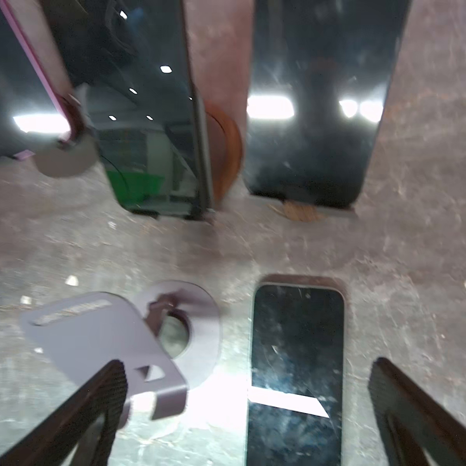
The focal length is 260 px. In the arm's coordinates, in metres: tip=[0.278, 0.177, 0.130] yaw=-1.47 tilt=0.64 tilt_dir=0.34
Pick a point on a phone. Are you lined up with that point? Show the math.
Phone: pixel (294, 421)
Where the gripper would land, going straight down: (265, 318)
Gap right in the image ≈ 0.019 m
Gap up in the image ≈ -0.068 m
Image right, in the arm's axes = (cos(yaw), sin(yaw)) = (cos(-1.47), sin(-1.47)) = (0.101, -0.995)
Image up, in the arm's axes = (-sin(yaw), cos(yaw)) = (0.995, 0.101)
Move = gap right × image right + gap up × image up = 0.019 × (0.101, -0.995) + (-0.068) × (0.995, 0.101) = (-0.066, -0.026) m
New position = tip + move = (0.278, 0.177) + (-0.066, -0.026) = (0.212, 0.151) m
Length of the move = √((-0.066)² + (-0.026)²) = 0.071 m
Lined up (within 0.02 m)? 0.071 ≥ 0.02, so no
